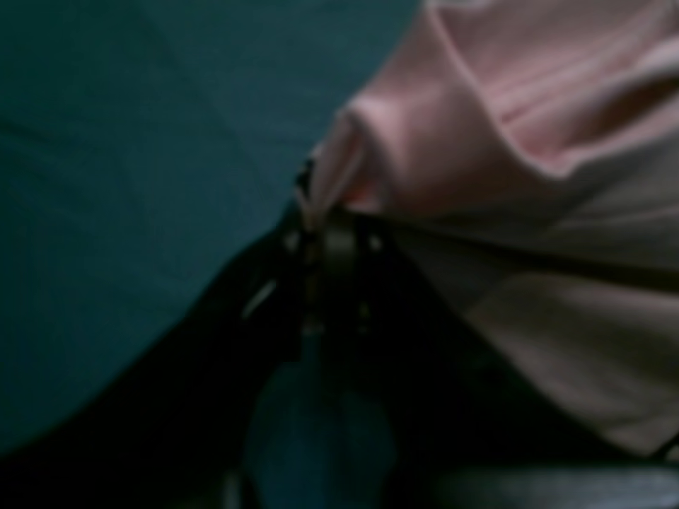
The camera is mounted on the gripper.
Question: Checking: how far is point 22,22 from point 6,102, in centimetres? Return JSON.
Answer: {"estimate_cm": 2.8}

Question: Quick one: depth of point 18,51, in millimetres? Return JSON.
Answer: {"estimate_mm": 127}

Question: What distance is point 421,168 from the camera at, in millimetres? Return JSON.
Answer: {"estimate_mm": 117}

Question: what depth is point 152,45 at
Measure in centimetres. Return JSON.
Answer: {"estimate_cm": 13.6}

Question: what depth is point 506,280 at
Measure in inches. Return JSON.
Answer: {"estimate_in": 5.5}

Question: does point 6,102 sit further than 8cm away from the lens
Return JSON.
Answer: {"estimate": true}

